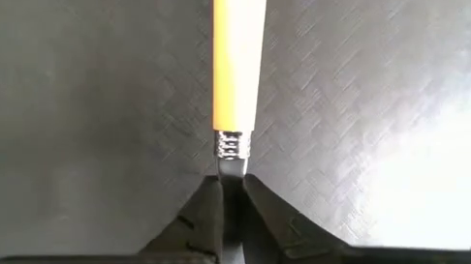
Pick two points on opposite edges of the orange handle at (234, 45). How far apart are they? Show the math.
True span ~ 1.4 cm
Opposite edges: (213, 45), (262, 45)
Span in the image = 262 - 213 = 49 px
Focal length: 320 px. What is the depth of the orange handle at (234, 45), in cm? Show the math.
Depth = focal length * true span / span in the image = 320 * 1.4 / 49 = 9.1 cm
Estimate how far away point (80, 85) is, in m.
0.124
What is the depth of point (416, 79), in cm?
16.3
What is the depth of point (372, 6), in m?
0.152
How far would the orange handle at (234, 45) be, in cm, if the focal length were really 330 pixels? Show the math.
Depth = focal length * true span / span in the image = 330 * 1.4 / 49 = 9.4 cm
